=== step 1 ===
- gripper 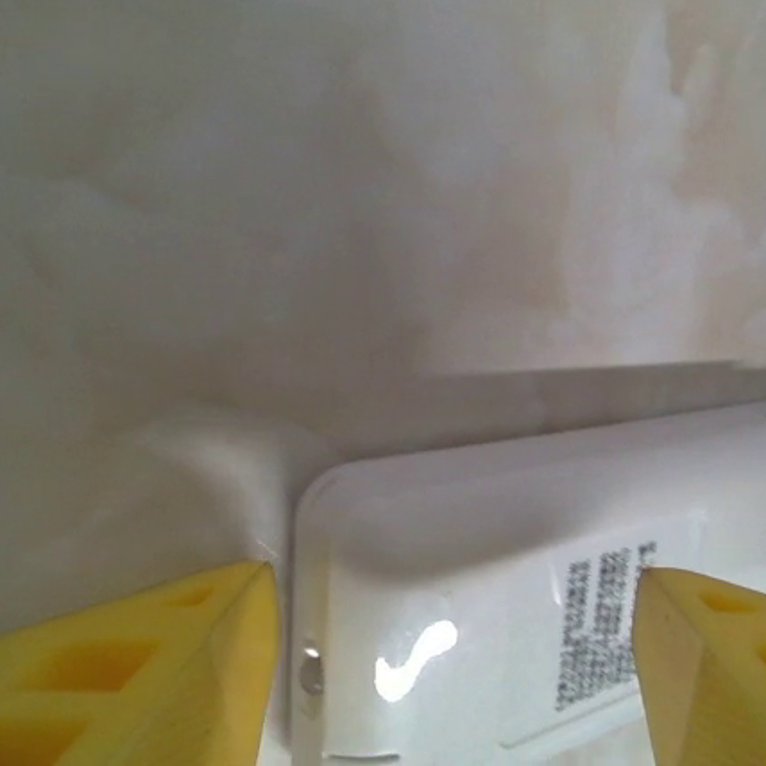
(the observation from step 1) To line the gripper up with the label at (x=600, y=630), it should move 23 millimeters right and 19 millimeters down.
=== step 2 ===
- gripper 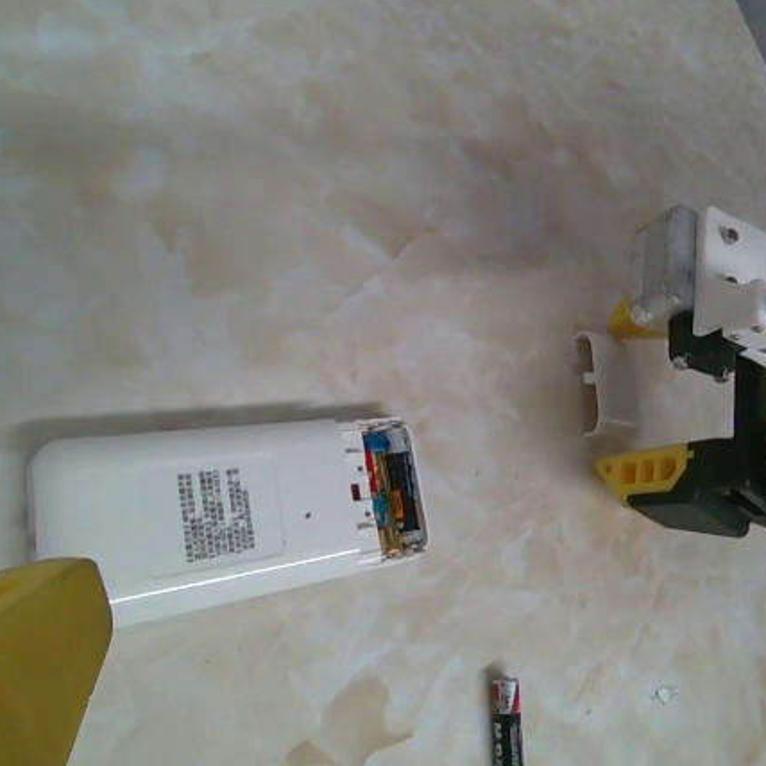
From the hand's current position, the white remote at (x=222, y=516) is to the left.
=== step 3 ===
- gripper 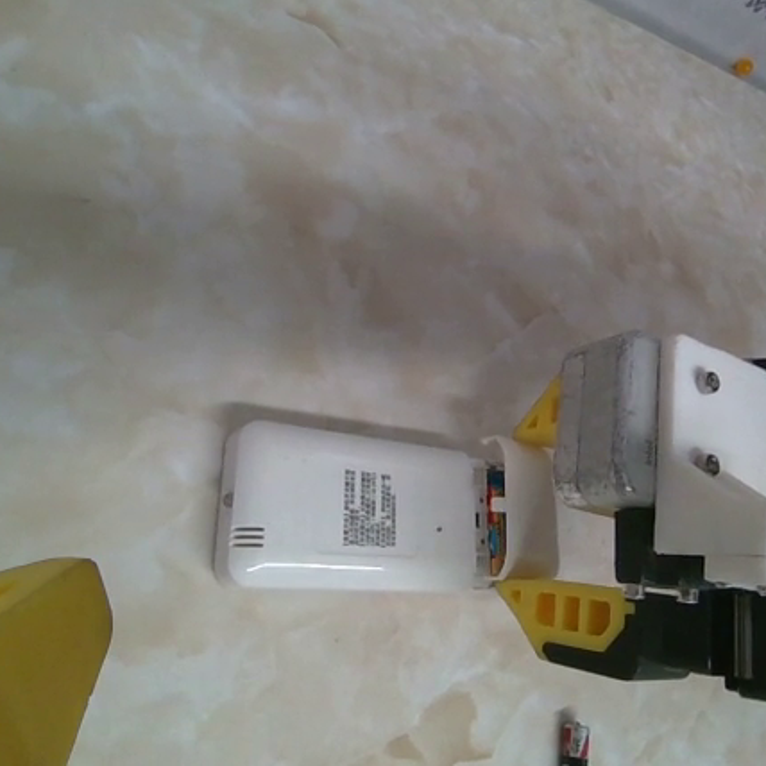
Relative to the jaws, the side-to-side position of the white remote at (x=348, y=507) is 37 millimeters left.
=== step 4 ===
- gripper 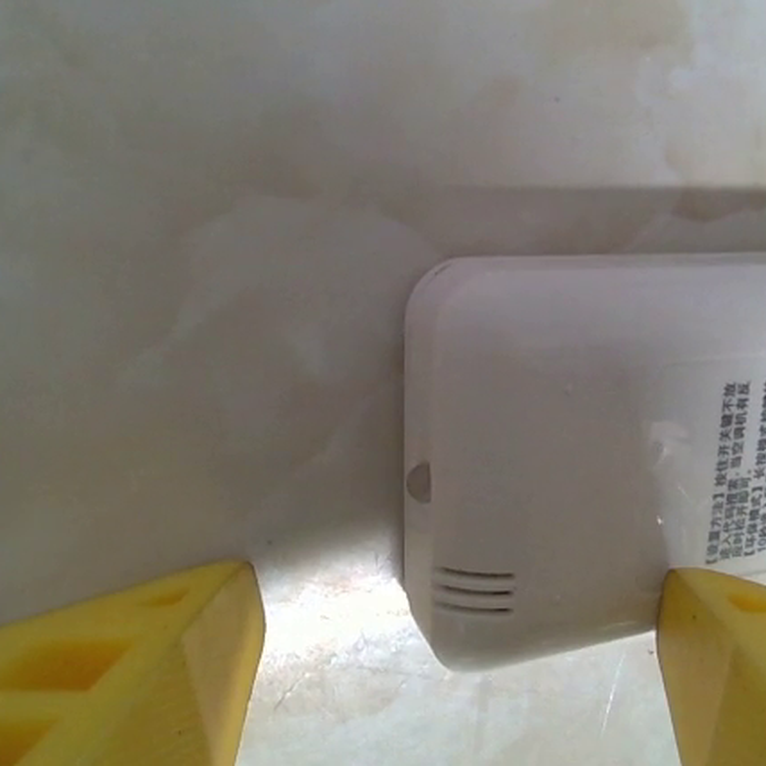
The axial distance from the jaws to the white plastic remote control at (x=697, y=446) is 6 millimeters.
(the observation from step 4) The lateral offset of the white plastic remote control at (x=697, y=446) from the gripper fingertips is 30 millimeters right.
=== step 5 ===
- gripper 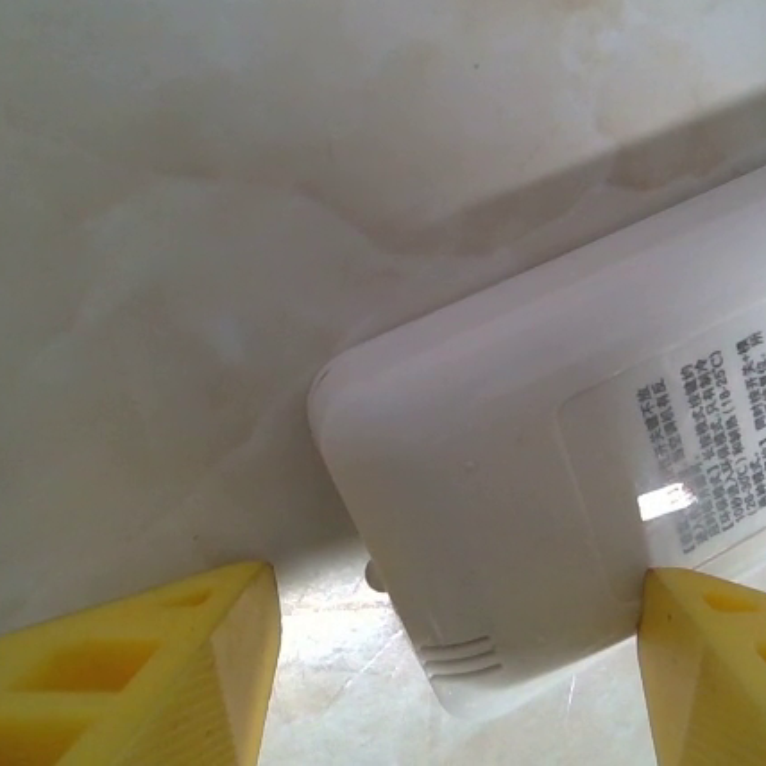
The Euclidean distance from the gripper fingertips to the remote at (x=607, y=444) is 30 millimeters.
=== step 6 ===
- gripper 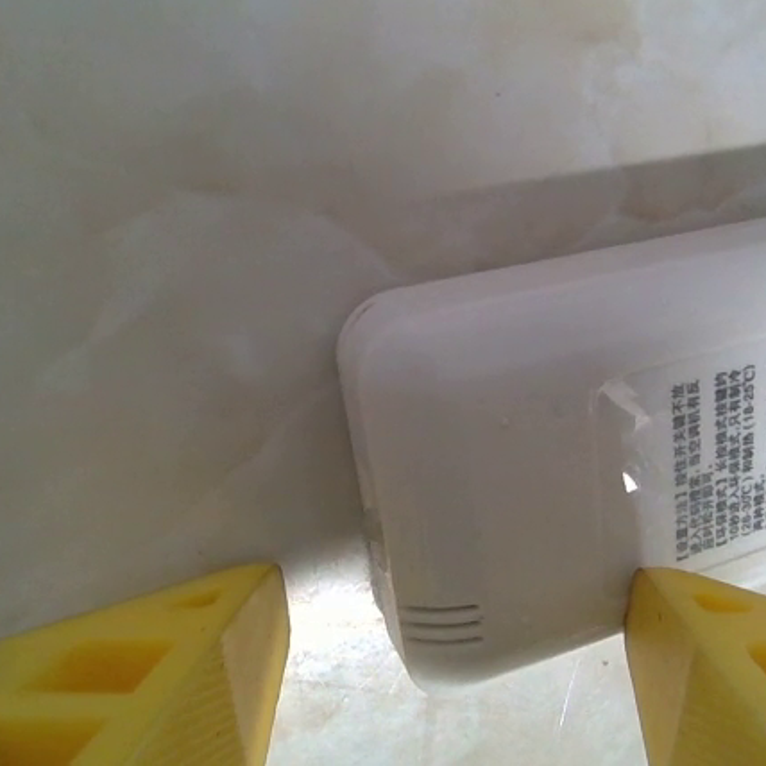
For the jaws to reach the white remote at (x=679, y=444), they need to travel 28 millimeters right, 22 millimeters up and 5 millimeters forward.
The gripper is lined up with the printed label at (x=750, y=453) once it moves 38 millimeters right and 18 millimeters up.
